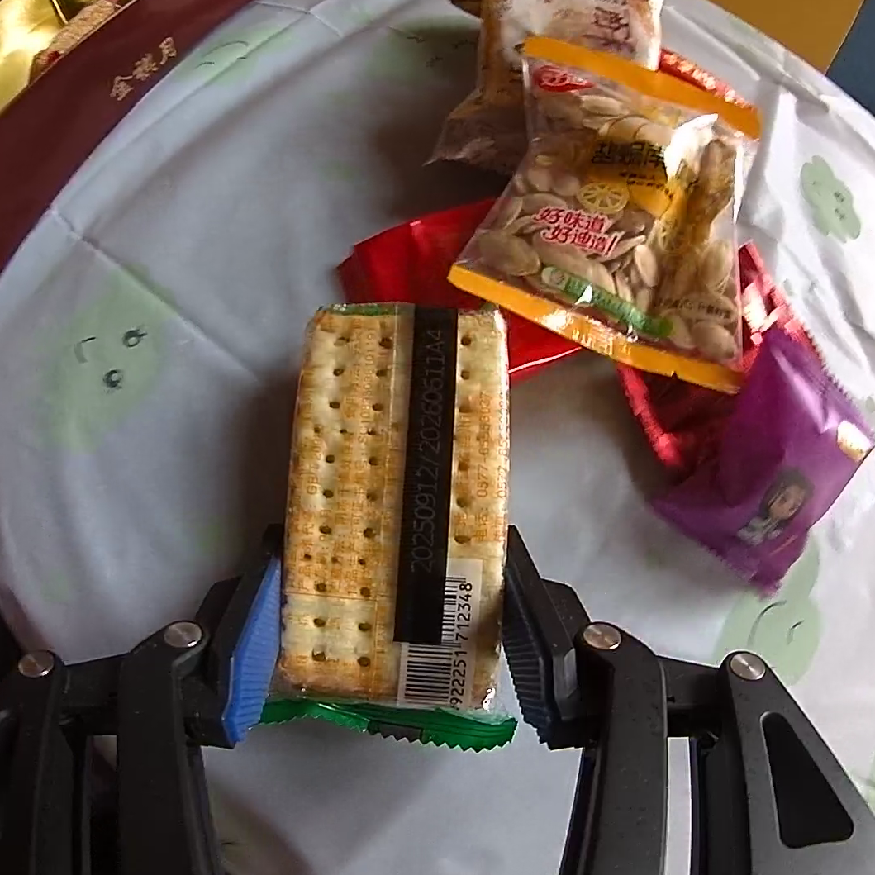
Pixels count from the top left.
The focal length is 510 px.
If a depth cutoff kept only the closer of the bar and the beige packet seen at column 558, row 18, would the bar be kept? no
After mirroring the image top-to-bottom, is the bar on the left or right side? left
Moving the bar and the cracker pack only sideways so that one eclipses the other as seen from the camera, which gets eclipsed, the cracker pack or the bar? the bar
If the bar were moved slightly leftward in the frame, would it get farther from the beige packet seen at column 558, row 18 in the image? yes
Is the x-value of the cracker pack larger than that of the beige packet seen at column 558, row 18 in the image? no
